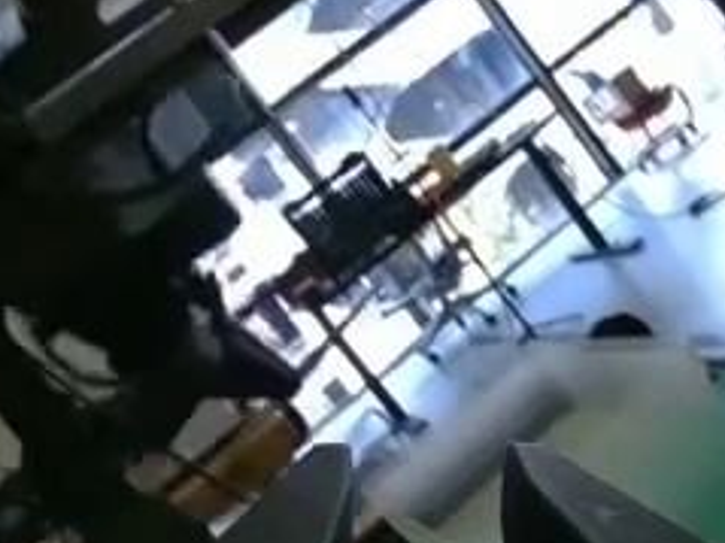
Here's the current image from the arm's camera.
Does point (468,301) appear closer to the camera than point (523,538) in this picture? (yes/no)
no

Has point (596,201) got more than 9 metres of space between it and the camera? (yes/no)
no

Is point (705,162) less than 8 metres from the camera? (yes/no)
yes

Estimate how far from the lens point (92,4) is.
Depth: 4.64 metres.

I'd like the distance from the camera to point (329,56).
Roughly 4.73 metres from the viewpoint.

Range to point (638,53)?
4.76 metres or so.

